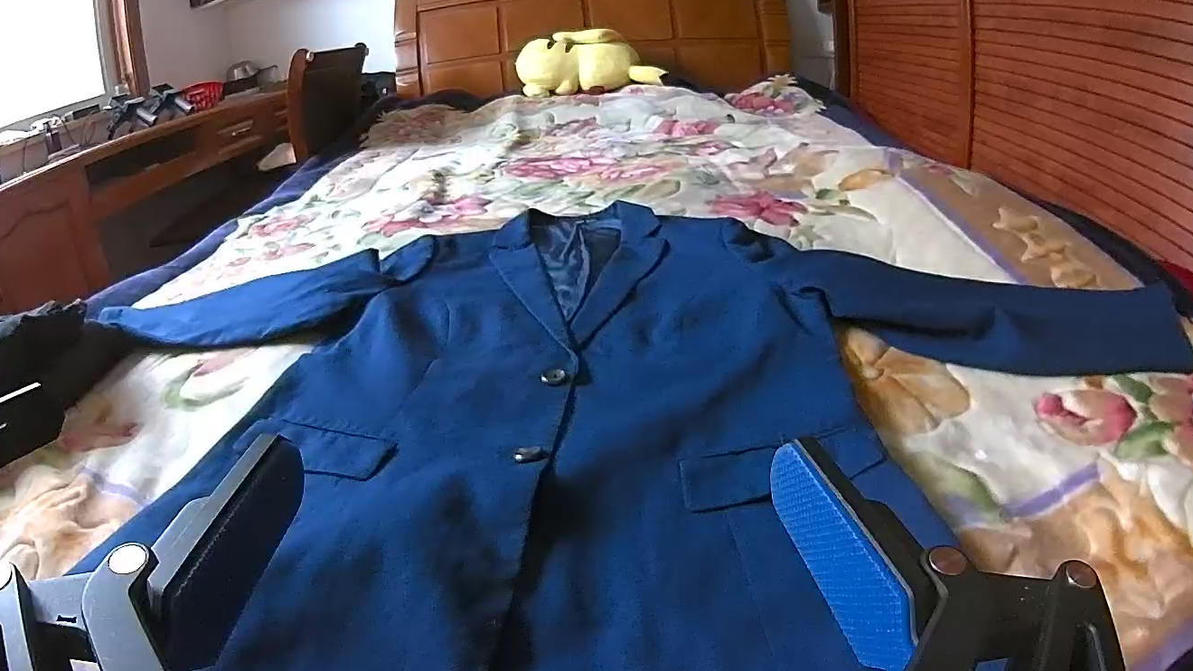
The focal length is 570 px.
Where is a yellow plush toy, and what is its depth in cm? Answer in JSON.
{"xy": [593, 59], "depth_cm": 151.6}
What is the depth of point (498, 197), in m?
0.906
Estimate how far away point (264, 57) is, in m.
1.852
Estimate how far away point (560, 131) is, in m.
1.353
